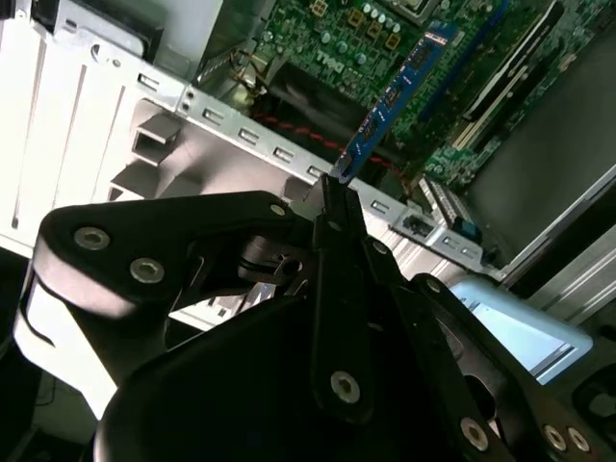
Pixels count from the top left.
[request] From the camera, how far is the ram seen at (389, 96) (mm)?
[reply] Approximately 166 mm.
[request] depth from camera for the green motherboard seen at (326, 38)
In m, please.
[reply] Approximately 0.320 m.
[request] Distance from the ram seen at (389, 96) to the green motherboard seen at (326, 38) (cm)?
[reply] Best guess: 18.6 cm.
